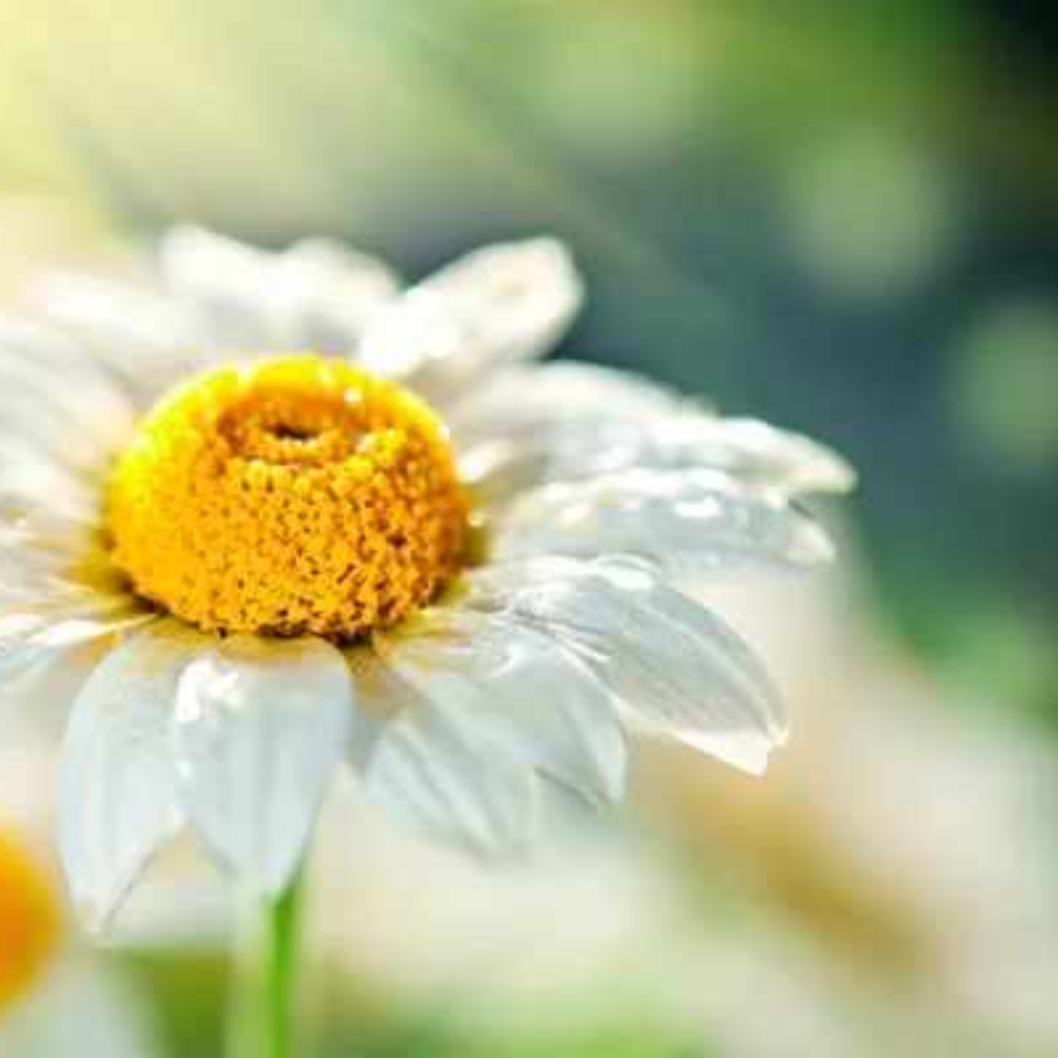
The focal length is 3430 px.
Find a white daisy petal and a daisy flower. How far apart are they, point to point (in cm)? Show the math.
White daisy petal: at (651, 453), depth ≈ 15.0 cm
Daisy flower: at (321, 546), depth ≈ 14.0 cm
Gap across the image ≈ 1.5 cm
Depth gap = 15.0 - 14.0 = 1.0 cm
Total distance = sqrt(gap across the image^2 + depth gap^2) = sqrt(1.5^2 + 1.0^2) = 1.8 cm
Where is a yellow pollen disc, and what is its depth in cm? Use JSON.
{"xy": [289, 501], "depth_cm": 14.1}
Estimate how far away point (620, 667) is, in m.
0.135
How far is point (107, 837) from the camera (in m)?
0.127
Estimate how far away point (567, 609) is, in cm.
13.7
